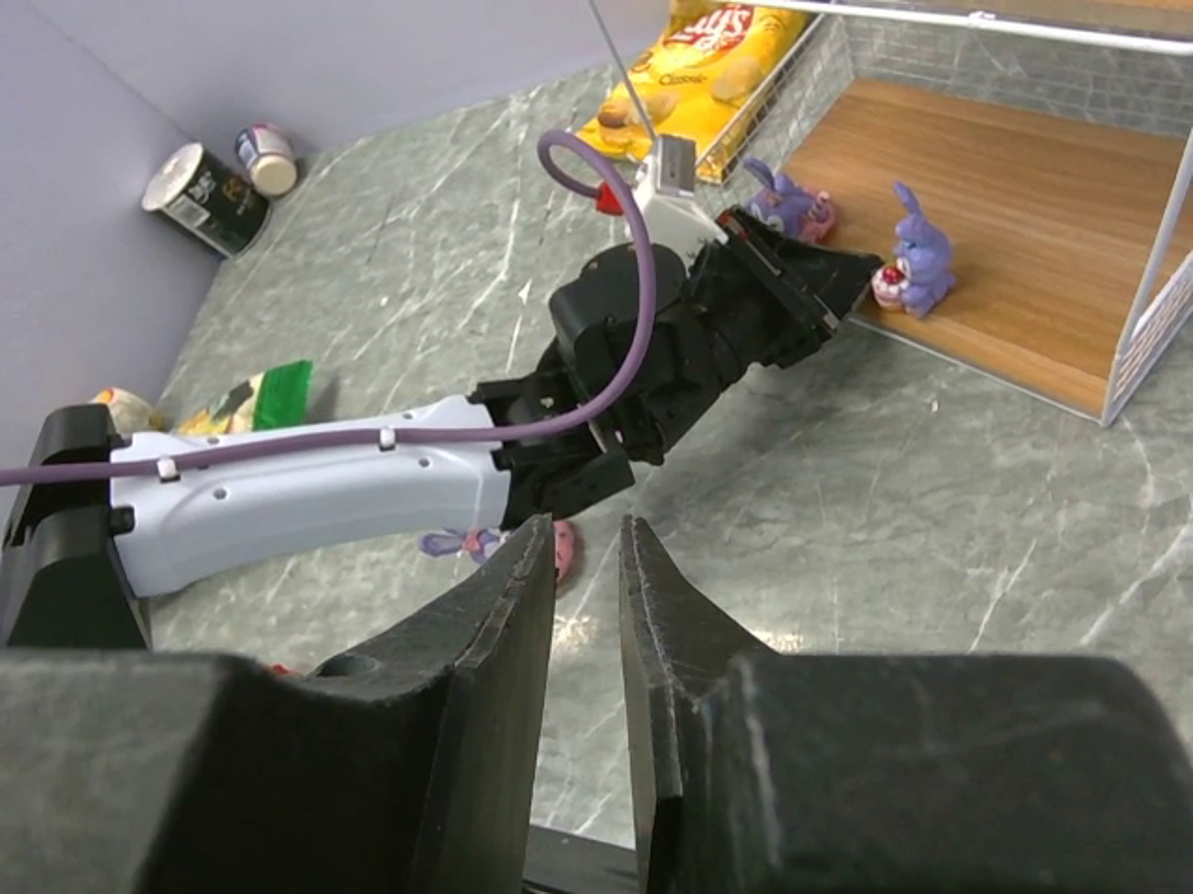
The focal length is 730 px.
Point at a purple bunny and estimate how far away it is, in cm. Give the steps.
Location: (925, 250)
Edge pixels: (895, 251), (950, 246)
Apparent span = √((950 − 895)² + (251 − 246)²) = 55 px
Physical span ≈ 3.1 cm
Distance = focal length × physical span ÷ apparent span = 730 × 3.1 ÷ 55 = 41.1 cm
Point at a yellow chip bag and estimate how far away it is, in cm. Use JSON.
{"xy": [701, 73], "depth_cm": 64.4}
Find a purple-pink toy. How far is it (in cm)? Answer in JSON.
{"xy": [785, 205], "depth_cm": 49.3}
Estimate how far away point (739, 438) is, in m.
0.505
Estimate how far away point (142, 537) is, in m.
0.313
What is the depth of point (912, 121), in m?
0.543
